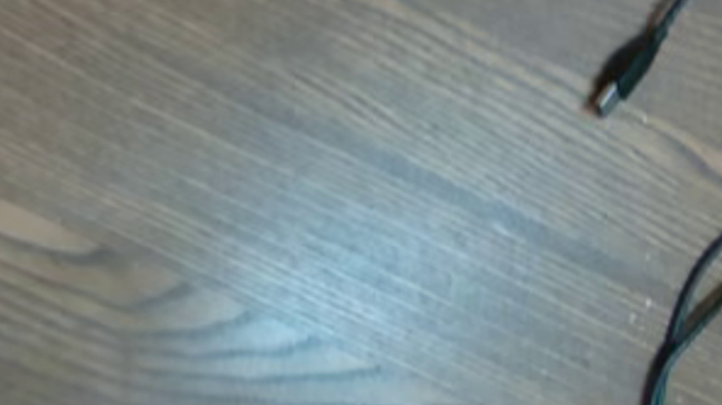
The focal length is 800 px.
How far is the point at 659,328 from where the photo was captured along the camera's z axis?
38.5 cm

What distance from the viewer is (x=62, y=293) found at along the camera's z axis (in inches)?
12.96

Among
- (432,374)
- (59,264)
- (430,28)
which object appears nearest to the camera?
(59,264)

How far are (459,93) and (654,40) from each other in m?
0.098

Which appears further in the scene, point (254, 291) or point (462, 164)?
point (462, 164)

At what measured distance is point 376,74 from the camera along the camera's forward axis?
37.4cm

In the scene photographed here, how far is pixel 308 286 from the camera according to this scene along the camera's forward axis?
352 mm

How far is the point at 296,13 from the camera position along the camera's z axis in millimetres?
371

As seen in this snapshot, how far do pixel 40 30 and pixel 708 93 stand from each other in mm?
316

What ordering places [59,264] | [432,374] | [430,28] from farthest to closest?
[430,28] > [432,374] > [59,264]

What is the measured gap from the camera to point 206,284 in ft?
1.125

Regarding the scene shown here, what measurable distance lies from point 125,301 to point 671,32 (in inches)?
11.44

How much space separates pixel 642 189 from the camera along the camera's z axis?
0.394 m

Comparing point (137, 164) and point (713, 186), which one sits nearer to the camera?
point (137, 164)

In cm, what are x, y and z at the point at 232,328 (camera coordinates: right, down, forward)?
(-5.7, 5.5, 34.2)

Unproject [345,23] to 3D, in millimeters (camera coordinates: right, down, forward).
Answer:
(-8, -81, 375)

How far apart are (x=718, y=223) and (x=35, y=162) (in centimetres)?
32.1

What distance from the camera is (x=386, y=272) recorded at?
14.21 inches

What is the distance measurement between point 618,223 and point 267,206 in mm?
167

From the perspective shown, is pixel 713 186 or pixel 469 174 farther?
pixel 713 186

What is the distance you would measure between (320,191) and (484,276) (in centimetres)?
8.5

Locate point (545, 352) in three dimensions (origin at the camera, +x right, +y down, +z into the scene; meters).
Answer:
(0.085, 0.070, 0.371)

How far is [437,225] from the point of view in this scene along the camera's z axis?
14.54 inches
